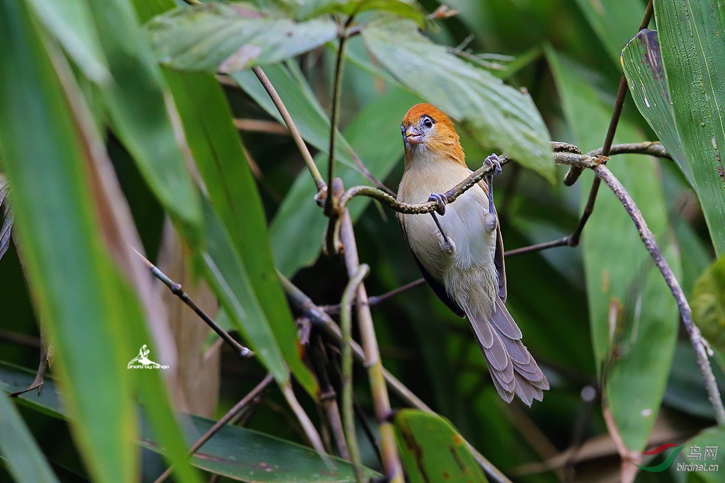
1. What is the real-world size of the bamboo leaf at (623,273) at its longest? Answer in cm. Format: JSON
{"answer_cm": 19.8}
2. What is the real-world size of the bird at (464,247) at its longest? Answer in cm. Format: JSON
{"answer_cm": 15.7}
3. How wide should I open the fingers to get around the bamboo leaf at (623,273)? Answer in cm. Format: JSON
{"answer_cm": 4.8}
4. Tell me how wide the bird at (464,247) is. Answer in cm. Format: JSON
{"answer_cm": 4.2}
